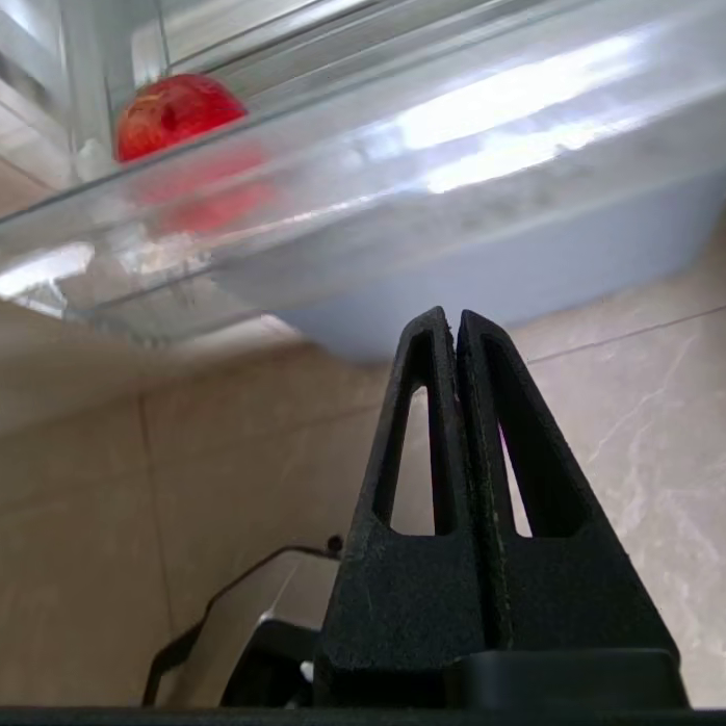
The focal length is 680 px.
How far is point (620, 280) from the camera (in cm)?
110.5
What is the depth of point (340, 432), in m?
1.253
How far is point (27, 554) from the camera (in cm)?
137.1
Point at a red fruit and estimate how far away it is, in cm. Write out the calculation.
Location: (183, 105)
Endpoints: (116, 131), (225, 90)
Size in the image = √((225 − 116)² + (131 − 90)²) = 116 px
True size ≈ 6.0 cm
Depth = focal length × true size ÷ size in the image = 680 × 6.0 ÷ 116 = 35.2 cm
